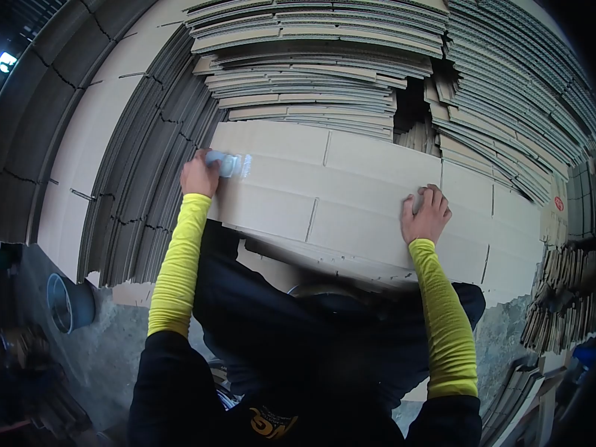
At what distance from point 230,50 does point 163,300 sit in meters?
0.524

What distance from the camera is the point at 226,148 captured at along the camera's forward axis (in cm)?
55.2

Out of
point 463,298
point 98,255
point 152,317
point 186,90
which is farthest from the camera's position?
point 186,90

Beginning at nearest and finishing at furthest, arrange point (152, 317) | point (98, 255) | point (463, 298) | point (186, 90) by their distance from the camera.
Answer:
point (152, 317)
point (98, 255)
point (463, 298)
point (186, 90)

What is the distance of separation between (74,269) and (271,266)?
725 millimetres

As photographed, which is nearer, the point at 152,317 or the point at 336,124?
the point at 152,317

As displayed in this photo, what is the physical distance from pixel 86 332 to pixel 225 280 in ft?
5.851

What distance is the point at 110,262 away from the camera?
42.1 centimetres

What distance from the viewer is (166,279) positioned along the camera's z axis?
351mm

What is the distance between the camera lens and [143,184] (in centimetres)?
49.1

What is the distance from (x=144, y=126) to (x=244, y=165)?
0.270 metres

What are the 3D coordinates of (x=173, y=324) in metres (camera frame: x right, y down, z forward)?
(-0.205, 0.172, 0.318)

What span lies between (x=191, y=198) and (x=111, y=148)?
20.9cm

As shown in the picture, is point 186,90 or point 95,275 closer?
point 95,275

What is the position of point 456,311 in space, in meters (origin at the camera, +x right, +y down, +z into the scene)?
(0.251, 0.132, 0.273)

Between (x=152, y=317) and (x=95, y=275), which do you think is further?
(x=95, y=275)

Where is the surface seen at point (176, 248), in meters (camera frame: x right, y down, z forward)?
(-0.223, 0.046, 0.380)

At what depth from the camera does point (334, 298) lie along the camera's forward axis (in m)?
0.560

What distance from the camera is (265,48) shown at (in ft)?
1.210

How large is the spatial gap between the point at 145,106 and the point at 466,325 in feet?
2.434

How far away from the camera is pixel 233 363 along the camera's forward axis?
432 mm

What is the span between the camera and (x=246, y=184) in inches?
20.55

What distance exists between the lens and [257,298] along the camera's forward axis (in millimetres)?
444
